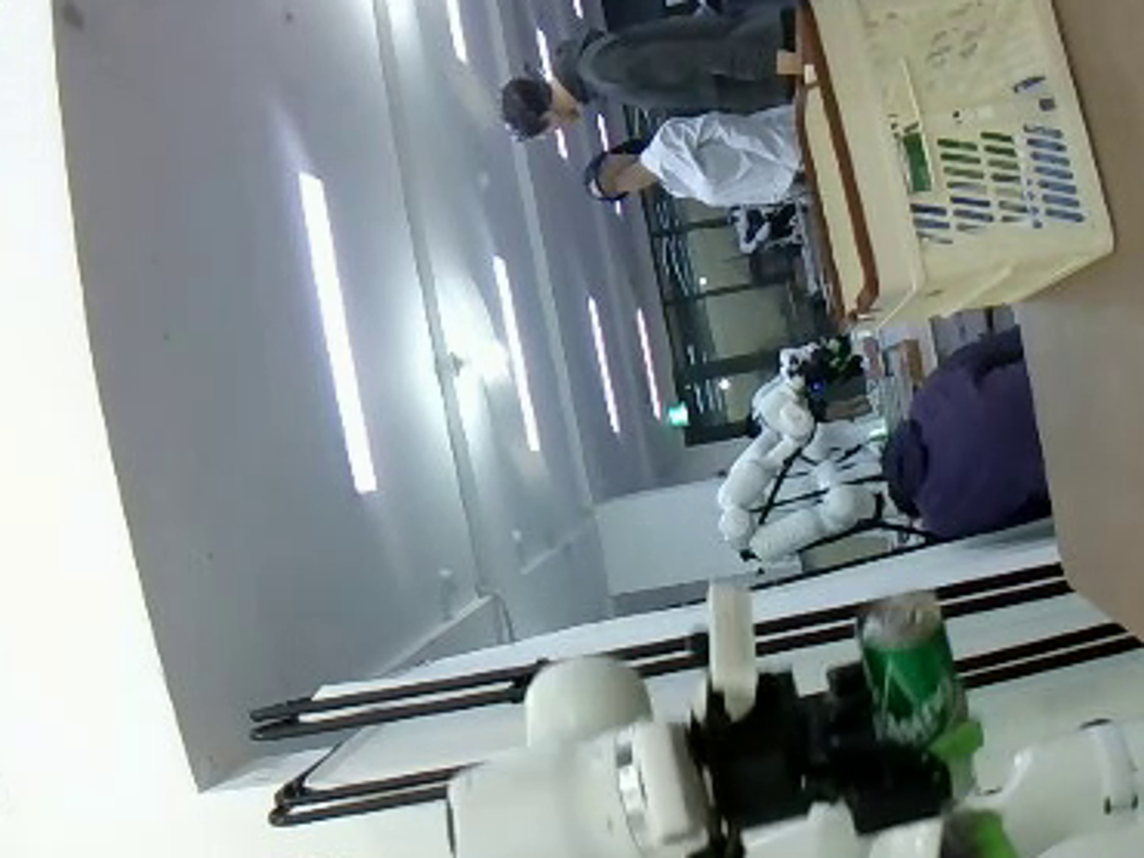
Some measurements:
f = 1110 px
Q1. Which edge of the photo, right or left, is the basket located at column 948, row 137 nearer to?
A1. Right

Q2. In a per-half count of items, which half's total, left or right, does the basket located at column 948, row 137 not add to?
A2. Left

